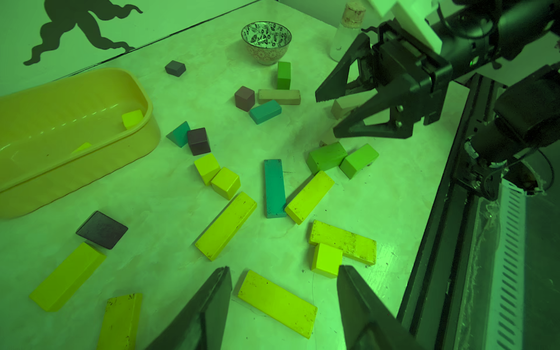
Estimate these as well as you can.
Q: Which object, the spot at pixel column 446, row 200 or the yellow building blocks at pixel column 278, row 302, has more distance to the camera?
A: That's the spot at pixel column 446, row 200.
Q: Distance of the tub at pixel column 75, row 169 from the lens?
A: The tub at pixel column 75, row 169 sits about 25.6 cm away.
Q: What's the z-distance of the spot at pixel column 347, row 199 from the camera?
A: About 31.9 cm.
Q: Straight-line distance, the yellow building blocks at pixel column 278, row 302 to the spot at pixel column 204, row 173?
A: 18.6 cm or so.
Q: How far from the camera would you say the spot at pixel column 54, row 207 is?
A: 27.2 cm from the camera.
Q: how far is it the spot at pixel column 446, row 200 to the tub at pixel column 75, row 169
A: My estimate is 56.4 cm.
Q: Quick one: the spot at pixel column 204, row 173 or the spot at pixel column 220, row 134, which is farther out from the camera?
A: The spot at pixel column 220, row 134 is more distant.
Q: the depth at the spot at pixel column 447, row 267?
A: About 27.6 cm.
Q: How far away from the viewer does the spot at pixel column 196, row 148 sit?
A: The camera is 32.3 cm from the spot at pixel column 196, row 148.
